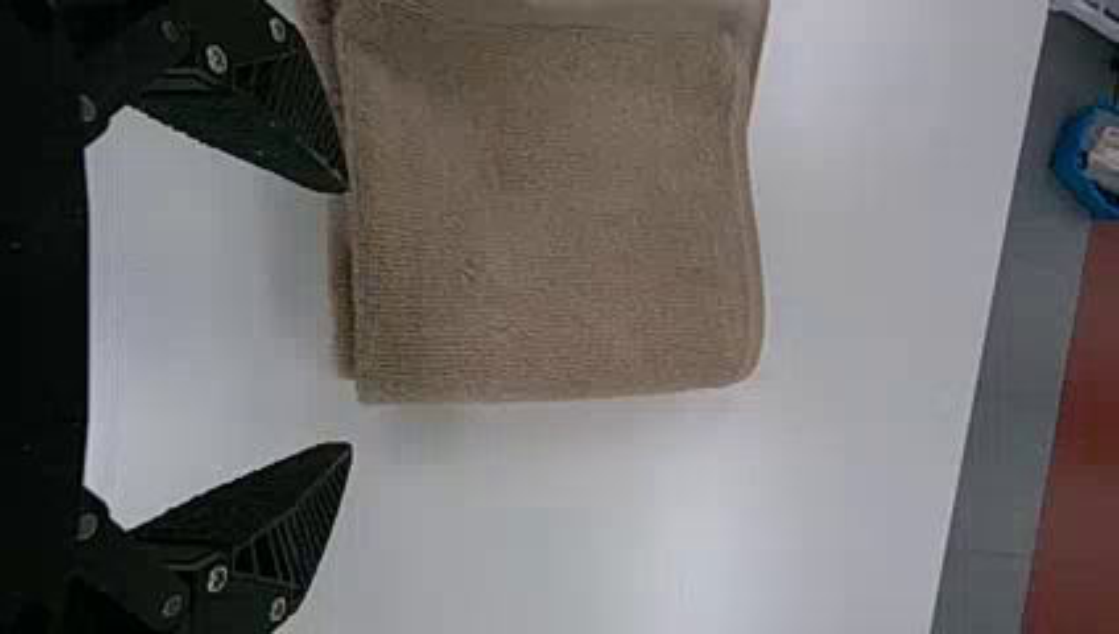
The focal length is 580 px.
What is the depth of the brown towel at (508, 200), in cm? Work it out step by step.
Actual size: about 17.9 cm
Edges: (344, 200), (750, 200)
Apparent size = 750 - 344 = 406 px
Depth = focal length * actual size / apparent size = 580 * 17.9 / 406 = 25.6 cm
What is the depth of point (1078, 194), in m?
1.641
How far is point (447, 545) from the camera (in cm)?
25.5
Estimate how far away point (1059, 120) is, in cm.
164.8
